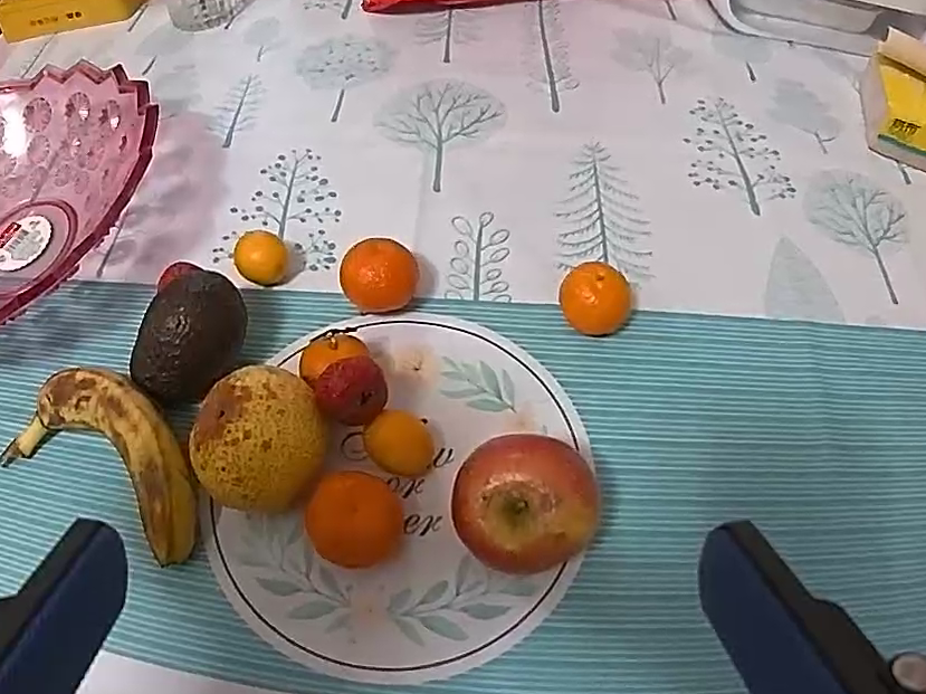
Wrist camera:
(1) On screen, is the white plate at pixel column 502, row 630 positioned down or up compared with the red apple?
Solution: down
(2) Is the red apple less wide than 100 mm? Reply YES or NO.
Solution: YES
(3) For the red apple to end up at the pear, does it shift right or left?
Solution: left
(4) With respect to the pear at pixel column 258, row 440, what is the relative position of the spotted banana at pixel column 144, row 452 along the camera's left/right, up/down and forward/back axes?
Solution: 64 mm to the left / 11 mm down / 16 mm forward
